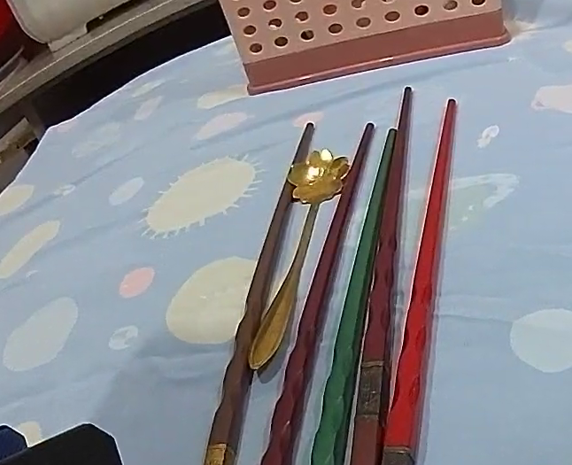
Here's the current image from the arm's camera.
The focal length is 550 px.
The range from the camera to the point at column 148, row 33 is 68.1cm.
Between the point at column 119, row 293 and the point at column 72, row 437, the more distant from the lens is the point at column 119, row 293.
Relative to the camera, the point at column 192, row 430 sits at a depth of 16.2cm.
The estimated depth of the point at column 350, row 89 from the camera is 33.4cm.
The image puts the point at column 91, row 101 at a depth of 73.7cm.
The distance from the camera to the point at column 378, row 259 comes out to 18.7cm.
